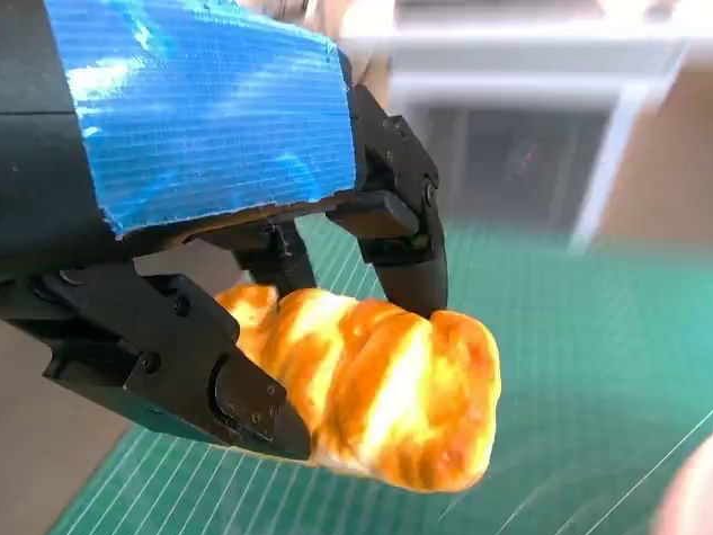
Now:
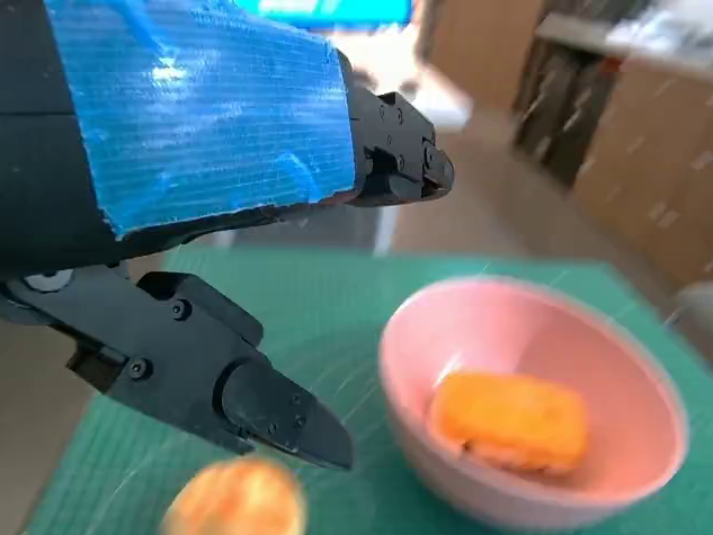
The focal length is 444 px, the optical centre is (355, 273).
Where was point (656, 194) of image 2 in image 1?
out of view
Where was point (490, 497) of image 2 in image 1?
out of view
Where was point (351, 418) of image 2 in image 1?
out of view
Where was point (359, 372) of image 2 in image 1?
[546, 487]
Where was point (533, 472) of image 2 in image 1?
out of view
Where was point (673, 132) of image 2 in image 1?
out of view
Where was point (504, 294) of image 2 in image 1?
out of view
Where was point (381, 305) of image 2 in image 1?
[598, 345]
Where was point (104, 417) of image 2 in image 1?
[114, 482]
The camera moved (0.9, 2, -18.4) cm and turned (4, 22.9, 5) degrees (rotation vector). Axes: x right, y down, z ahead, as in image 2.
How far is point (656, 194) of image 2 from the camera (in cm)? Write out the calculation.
In image 1: out of view, so can't triangulate
Estimated depth ≈ 185.2 cm
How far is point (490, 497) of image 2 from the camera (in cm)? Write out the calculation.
In image 1: out of view, so can't triangulate
Estimated depth ≈ 22.9 cm
